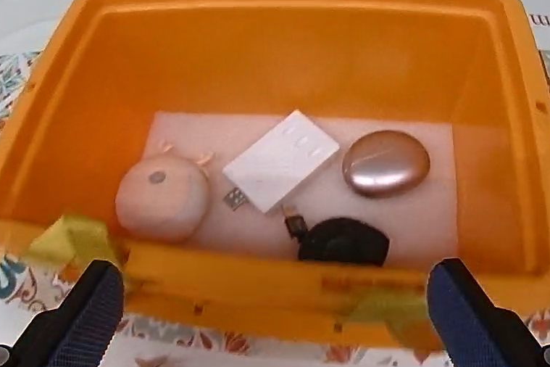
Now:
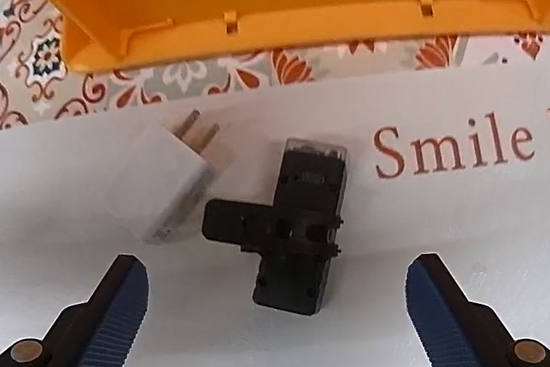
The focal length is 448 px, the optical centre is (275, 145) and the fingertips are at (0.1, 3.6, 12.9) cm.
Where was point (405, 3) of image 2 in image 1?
[324, 317]
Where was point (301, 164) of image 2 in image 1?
out of view
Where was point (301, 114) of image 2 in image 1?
out of view
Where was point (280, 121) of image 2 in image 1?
out of view
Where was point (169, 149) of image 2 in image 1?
out of view
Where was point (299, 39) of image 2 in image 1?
[242, 330]
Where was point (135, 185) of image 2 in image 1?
out of view
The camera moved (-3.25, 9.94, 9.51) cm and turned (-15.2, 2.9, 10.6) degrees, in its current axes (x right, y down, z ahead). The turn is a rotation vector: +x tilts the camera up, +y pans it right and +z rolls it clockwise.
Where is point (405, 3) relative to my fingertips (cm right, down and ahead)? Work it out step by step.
Same point in image 1: (324, 317)
Lens distortion: too large to triangulate
Depth ≈ 20.3 cm
Right of the camera ≈ 6.3 cm
Down from the camera ≈ -6.9 cm
From the fingertips = (right, down, depth) - fingertips = (6.3, -6.9, 20.3) - (0.1, 3.6, 12.9) = (6.2, -10.5, 7.4) cm
Between the fingers? no
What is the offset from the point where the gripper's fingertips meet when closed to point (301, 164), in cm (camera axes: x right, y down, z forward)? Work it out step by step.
Same point in image 1: out of view, so can't triangulate
Depth ≈ 18.5 cm
Right of the camera = (x - centre x) · depth / focal length = (301 - 275) · 18.5 / 448 = 1.1 cm
Down from the camera = (y - centre y) · depth / focal length = (164 - 145) · 18.5 / 448 = 0.8 cm
From the fingertips = (right, down, depth) - fingertips = (1.1, 0.8, 18.5) - (0.1, 3.6, 12.9) = (1.0, -2.8, 5.6) cm
Between the fingers? no
